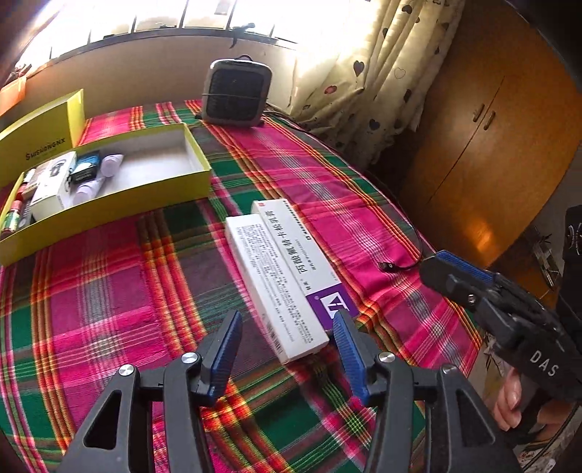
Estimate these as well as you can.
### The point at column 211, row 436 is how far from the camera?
9.7 cm

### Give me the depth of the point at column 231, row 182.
24.9 cm

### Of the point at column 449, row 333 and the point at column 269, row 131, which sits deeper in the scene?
The point at column 269, row 131

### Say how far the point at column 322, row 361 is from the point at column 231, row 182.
21.3 cm

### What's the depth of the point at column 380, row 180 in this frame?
99.4 cm

